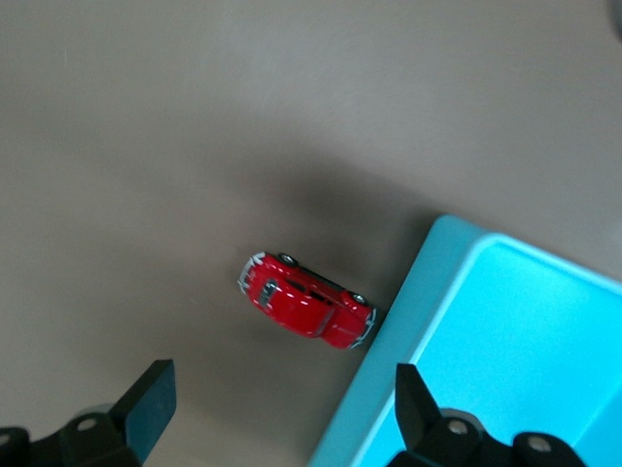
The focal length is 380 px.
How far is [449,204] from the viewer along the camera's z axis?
0.302m

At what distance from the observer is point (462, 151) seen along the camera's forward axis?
0.290m

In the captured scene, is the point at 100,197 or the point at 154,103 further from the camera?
the point at 100,197

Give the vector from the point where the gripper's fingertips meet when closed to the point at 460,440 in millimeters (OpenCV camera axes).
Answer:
(50, -5, -65)

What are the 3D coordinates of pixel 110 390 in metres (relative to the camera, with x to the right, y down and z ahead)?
(-0.199, 0.152, 0.365)

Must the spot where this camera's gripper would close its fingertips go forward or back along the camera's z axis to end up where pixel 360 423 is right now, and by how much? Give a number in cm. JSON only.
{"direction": "forward", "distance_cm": 11.0}

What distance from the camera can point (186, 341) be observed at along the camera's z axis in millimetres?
346

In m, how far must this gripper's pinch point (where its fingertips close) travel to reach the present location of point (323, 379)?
0.204

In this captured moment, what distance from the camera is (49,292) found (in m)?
0.339

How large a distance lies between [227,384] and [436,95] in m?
0.312

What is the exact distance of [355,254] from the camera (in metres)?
0.318

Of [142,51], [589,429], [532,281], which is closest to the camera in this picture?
[142,51]

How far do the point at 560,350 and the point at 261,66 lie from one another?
0.347m

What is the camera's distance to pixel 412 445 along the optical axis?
0.119 metres

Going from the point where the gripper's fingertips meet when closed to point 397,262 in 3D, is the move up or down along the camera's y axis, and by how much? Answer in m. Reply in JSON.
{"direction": "up", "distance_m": 0.037}

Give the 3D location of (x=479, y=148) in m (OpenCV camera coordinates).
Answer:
(0.128, -0.067, 0.289)

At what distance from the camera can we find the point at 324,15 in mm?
269

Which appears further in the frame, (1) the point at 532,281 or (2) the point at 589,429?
(2) the point at 589,429

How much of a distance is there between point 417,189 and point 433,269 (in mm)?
73

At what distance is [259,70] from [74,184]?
0.593 ft

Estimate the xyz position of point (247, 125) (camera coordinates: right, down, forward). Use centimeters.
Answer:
(-5.1, -8.5, 29.2)

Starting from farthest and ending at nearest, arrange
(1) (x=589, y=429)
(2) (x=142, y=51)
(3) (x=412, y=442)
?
(1) (x=589, y=429), (2) (x=142, y=51), (3) (x=412, y=442)

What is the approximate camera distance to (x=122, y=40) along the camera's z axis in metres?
0.279

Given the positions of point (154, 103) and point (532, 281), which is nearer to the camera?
point (154, 103)

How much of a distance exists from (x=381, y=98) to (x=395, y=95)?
10 mm

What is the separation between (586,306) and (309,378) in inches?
9.82

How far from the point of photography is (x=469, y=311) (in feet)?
1.060
